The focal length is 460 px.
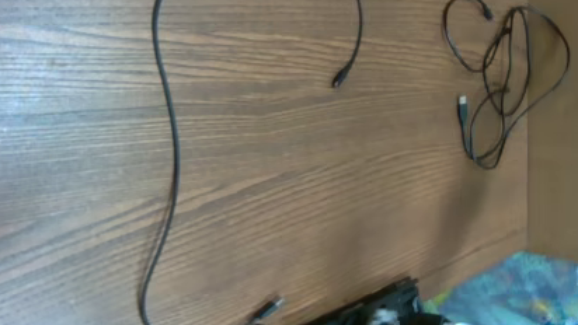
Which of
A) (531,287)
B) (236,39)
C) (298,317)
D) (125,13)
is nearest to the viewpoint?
(125,13)

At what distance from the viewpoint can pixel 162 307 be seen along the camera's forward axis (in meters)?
0.480

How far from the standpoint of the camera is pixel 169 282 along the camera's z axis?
0.483 metres

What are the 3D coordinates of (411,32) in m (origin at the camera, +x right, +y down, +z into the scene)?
(0.187, -0.196, 0.688)

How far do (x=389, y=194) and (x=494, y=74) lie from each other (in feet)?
1.146

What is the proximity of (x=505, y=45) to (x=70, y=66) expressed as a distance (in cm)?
75.0

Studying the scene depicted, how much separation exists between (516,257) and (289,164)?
70.4 centimetres

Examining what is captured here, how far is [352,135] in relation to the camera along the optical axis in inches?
24.72

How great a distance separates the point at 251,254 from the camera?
1.778 feet

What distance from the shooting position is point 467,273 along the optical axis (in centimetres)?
81.5

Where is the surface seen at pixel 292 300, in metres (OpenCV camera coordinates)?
(0.005, 0.178, 0.580)

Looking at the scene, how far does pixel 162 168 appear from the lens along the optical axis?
47.5 centimetres

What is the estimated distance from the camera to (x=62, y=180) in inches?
16.66

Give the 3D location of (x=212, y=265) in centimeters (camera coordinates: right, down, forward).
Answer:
(-8.4, 11.5, 51.2)

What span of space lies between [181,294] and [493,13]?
0.716 meters

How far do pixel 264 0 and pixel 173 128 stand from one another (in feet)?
0.603

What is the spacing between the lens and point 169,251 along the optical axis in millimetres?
483

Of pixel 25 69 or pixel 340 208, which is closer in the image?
pixel 25 69

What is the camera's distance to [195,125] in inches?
19.46

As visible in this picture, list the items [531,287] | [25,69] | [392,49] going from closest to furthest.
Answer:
[25,69]
[392,49]
[531,287]

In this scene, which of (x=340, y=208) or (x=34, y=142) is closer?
(x=34, y=142)

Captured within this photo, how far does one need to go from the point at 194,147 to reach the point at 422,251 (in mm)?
432

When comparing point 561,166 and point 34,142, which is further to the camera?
point 561,166
